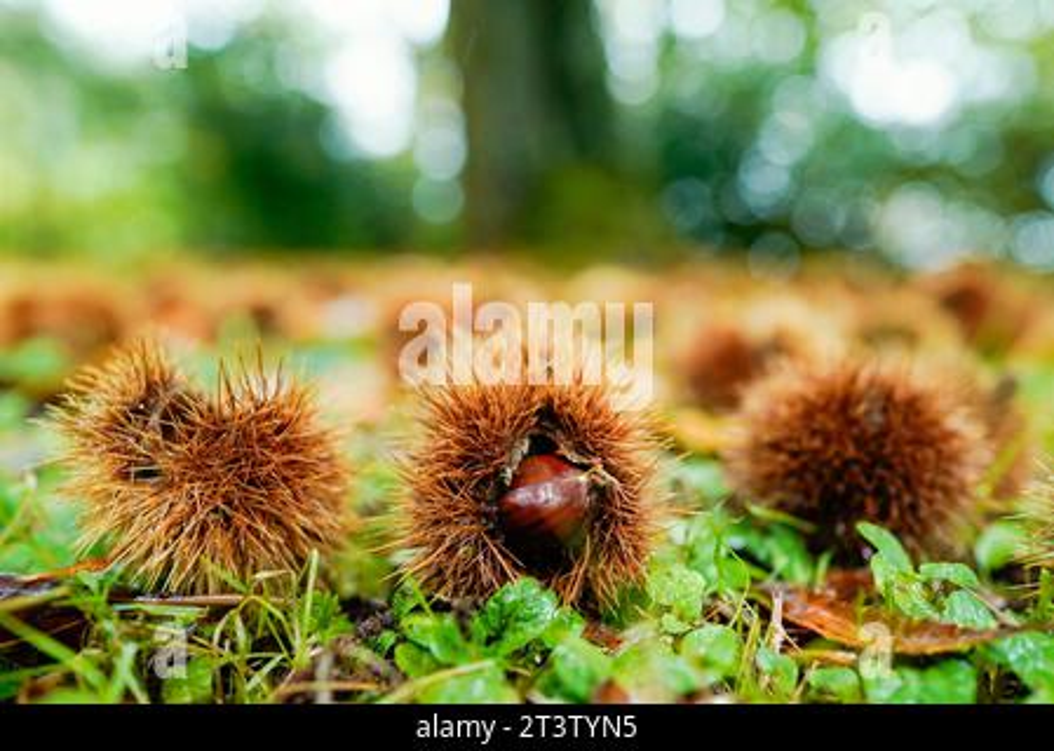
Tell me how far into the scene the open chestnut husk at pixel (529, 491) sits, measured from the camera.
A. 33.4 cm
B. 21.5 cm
A. 33.4 cm
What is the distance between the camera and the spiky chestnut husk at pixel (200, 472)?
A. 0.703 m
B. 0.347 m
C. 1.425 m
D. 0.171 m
B. 0.347 m
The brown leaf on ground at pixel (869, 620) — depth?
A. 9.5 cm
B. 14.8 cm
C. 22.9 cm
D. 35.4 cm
D. 35.4 cm
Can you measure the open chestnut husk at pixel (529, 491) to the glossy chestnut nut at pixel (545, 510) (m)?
0.006 m
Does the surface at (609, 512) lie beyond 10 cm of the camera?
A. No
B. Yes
B. Yes
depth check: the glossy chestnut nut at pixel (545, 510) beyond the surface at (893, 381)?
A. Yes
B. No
B. No
